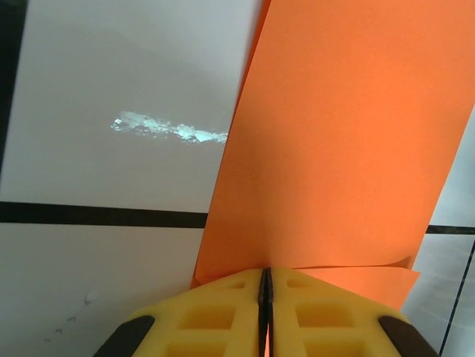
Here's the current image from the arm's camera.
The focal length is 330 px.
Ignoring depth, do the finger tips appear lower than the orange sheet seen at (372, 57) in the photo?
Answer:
Yes.
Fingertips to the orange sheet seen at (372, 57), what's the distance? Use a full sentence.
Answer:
The distance separating the orange sheet seen at (372, 57) from the fingertips is 7.4 centimeters.
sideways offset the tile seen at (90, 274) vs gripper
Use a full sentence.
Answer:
The side offset from the fingertips to the tile seen at (90, 274) works out to 3.8 centimeters left.
